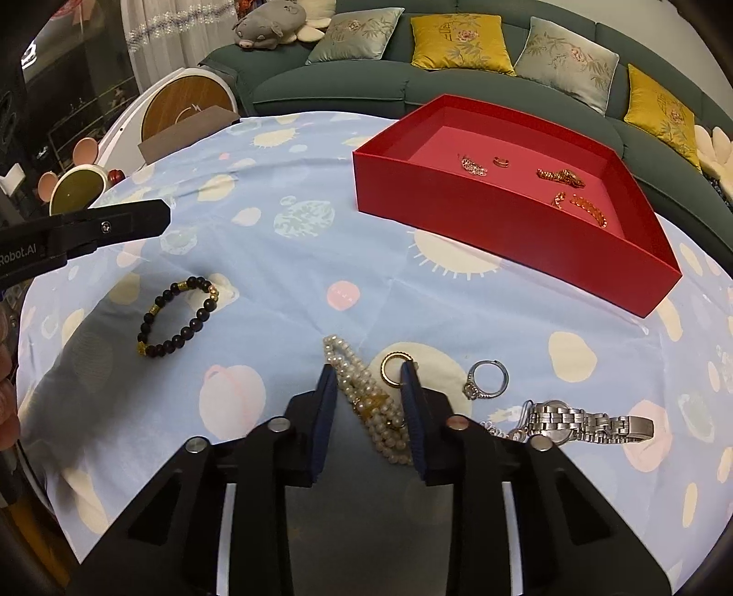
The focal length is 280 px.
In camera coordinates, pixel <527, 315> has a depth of 14.3 cm.
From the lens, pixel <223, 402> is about 12.4 cm away.
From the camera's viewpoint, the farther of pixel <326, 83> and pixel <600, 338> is pixel <326, 83>.
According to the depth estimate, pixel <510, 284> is 15.5 cm from the camera.
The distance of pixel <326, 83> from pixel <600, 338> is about 108.4 cm.
